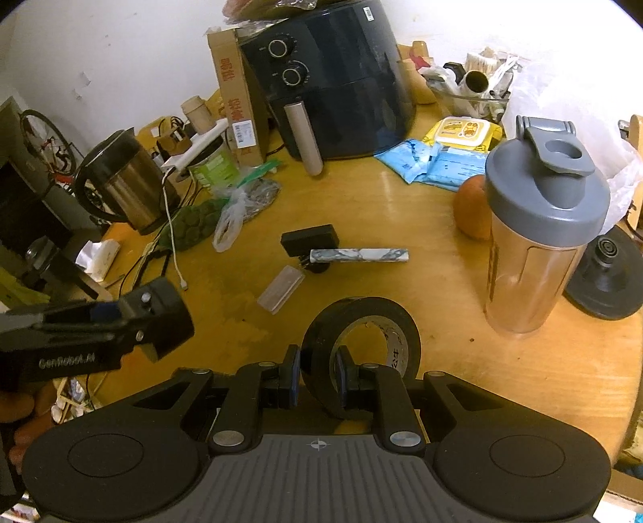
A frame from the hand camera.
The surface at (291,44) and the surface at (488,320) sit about 45.7cm from each other.
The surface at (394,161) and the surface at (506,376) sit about 36.7cm from each other.
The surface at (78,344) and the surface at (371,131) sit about 50.8cm from each other.
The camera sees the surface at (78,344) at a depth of 12.5cm.
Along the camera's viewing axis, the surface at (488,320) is 27.0cm out.
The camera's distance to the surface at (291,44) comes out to 35.1cm.
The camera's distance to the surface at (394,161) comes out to 45.8cm.
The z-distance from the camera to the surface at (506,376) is 23.4cm.
